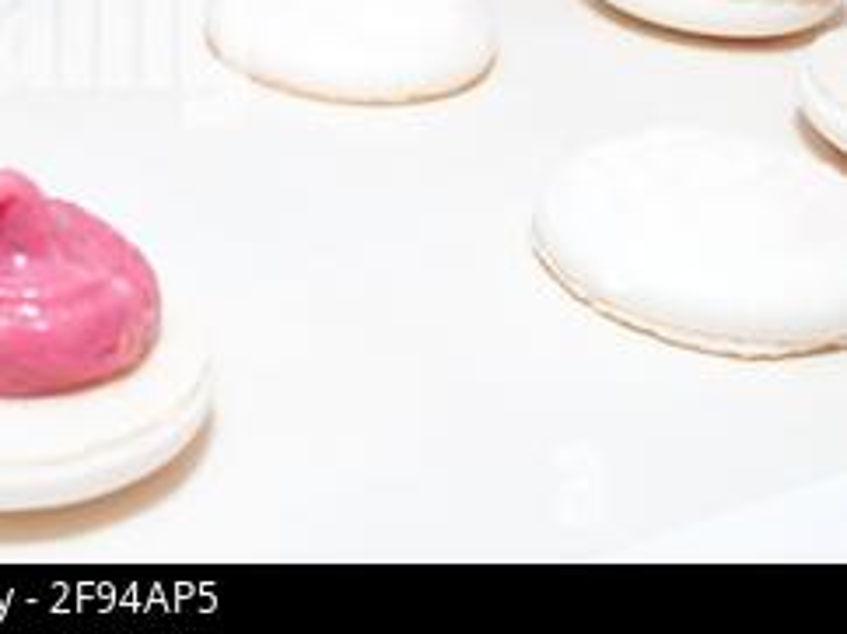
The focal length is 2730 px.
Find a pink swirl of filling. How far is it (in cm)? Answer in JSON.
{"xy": [19, 295], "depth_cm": 29.8}
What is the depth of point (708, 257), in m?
0.328
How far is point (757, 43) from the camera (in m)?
0.406
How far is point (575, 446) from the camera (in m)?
0.308
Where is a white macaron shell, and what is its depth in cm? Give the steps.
Position in the image: (348, 26)
Edge pixels: (208, 8), (495, 47)
Apparent size = √((495 - 208)² + (47 - 8)²) = 290 px
Real size ≈ 4.1 cm
Depth = focal length × real size / apparent size = 2730 × 4.1 / 290 = 38.6 cm
